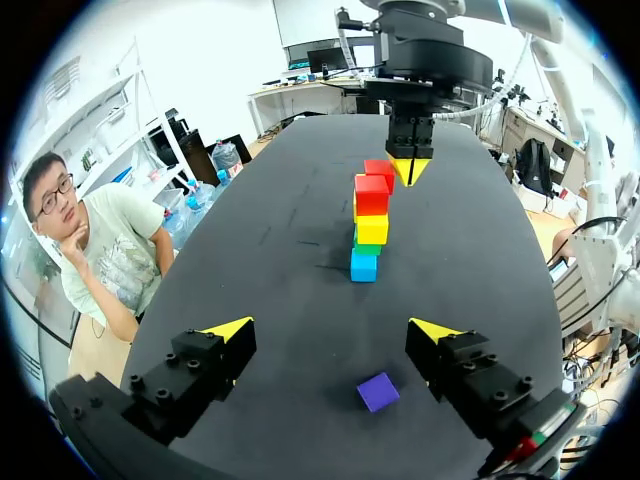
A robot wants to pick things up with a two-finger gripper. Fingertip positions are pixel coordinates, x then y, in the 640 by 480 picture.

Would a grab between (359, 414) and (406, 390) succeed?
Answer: Yes

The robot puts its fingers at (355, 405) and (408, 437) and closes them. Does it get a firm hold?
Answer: No

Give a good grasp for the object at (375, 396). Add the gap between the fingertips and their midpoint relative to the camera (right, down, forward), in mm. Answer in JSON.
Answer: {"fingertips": [[353, 404], [399, 379]], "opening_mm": 53, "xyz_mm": [47, 147, 168]}

